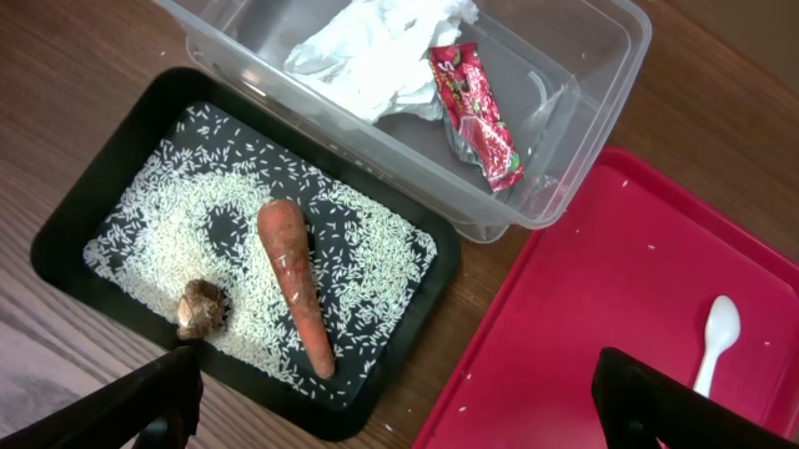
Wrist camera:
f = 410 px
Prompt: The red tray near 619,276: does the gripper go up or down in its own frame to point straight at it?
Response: down

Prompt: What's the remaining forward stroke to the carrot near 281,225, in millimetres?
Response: 203

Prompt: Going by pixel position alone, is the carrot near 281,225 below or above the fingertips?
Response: Above.

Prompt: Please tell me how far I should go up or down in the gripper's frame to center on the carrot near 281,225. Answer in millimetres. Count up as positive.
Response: -62

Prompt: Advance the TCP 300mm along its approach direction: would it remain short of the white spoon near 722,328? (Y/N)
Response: N.

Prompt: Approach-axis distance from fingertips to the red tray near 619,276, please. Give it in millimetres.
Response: 243

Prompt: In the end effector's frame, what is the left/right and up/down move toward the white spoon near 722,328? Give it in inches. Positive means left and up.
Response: (-11.7, -7.0)

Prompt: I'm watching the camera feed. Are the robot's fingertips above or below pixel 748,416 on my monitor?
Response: Above.

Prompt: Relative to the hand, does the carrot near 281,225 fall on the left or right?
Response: left

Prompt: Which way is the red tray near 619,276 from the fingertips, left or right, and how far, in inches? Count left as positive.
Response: -8.0

